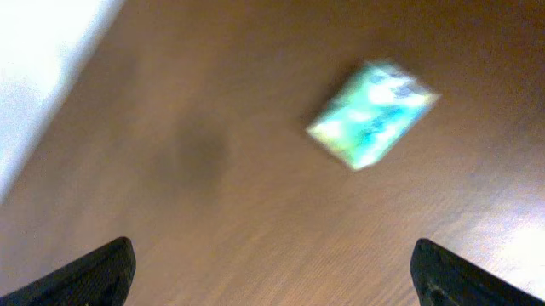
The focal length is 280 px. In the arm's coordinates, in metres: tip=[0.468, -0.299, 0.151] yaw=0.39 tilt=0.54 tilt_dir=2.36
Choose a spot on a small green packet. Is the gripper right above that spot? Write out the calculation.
Small green packet: pixel (383, 101)
Spot straight below the gripper: (310, 202)
Error right in the picture ≈ 0.061 m
Error up in the picture ≈ 0.084 m
Picture right, in the arm's axes = (cos(yaw), sin(yaw)) = (cos(0.39), sin(0.39)) = (0.925, 0.380)
Picture up, in the arm's axes = (-sin(yaw), cos(yaw)) = (-0.380, 0.925)
Move = error right × picture right + error up × picture up = 0.061 × (0.925, 0.380) + 0.084 × (-0.380, 0.925) = (0.025, 0.101) m
New position = tip + move = (0.468, -0.299) + (0.025, 0.101) = (0.493, -0.198) m
Distance to move = √(0.025² + 0.101²) = 0.104 m
Lined up (within 0.02 m)? 0.104 ≥ 0.02, so no
